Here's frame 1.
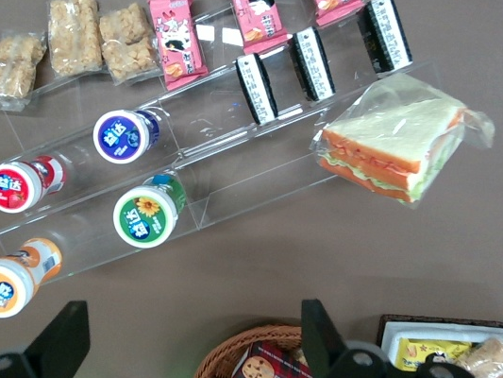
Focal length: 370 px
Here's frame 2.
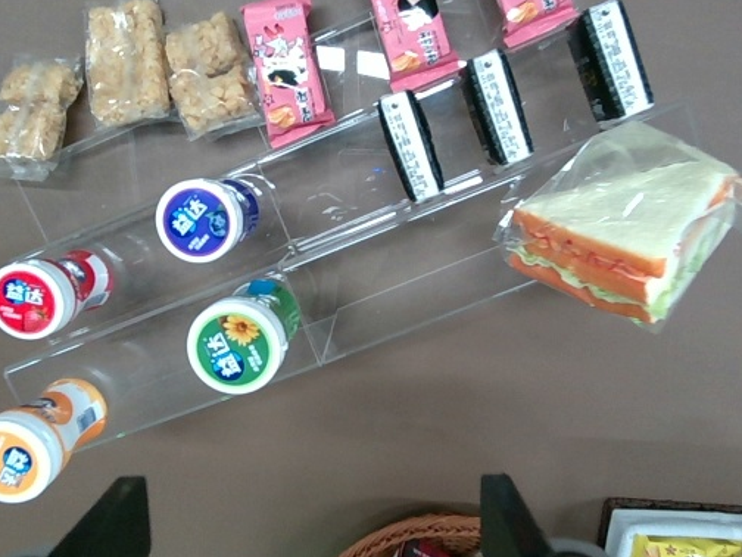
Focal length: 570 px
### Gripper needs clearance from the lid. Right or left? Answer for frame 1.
Right.

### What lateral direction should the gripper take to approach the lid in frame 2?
Left.

